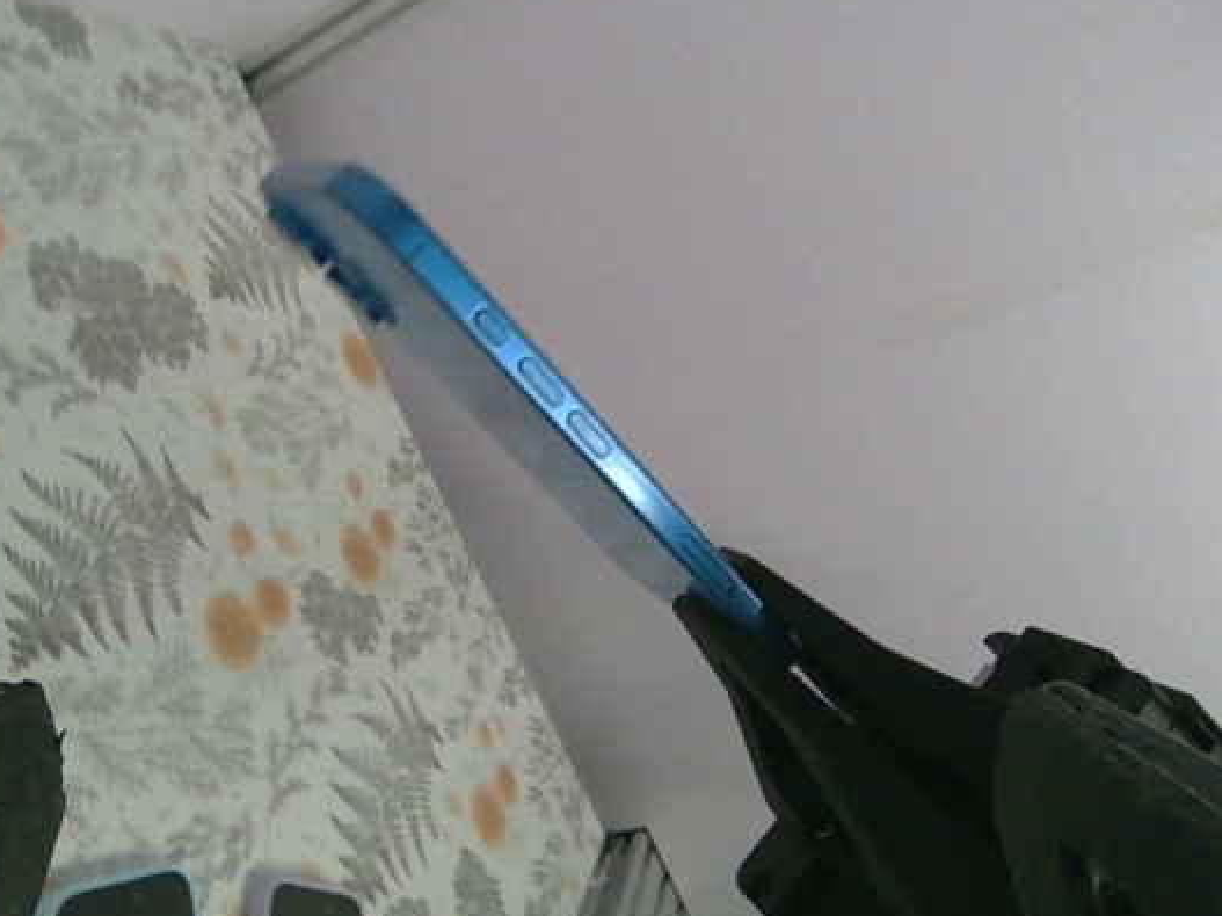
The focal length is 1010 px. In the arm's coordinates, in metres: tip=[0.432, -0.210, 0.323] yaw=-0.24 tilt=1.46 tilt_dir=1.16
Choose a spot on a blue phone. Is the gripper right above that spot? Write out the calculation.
Blue phone: at (337, 207)
Spot straight below the gripper: left of the image
Gap right in the image ≈ -0.025 m, after correcting for the viewing angle (in raw pixels, the point is right of the landing spot)
Gap up in the image ≈ 0.086 m
Image right, in the arm's axes = (cos(yaw), sin(yaw)) = (cos(-0.24), sin(-0.24)) = (0.971, -0.238)
Image up, in the arm's axes = (-sin(yaw), cos(yaw)) = (0.238, 0.971)
Move = gap right × image right + gap up × image up = -0.025 × (0.971, -0.238) + 0.086 × (0.238, 0.971) = (-0.004, 0.089) m
Target = tip + move = (0.432, -0.210) + (-0.004, 0.089) = (0.428, -0.121) m
Length of the move = √((-0.004)² + 0.089²) = 0.089 m
Lined up (within 0.02 m)? 0.089 ≥ 0.02, so no
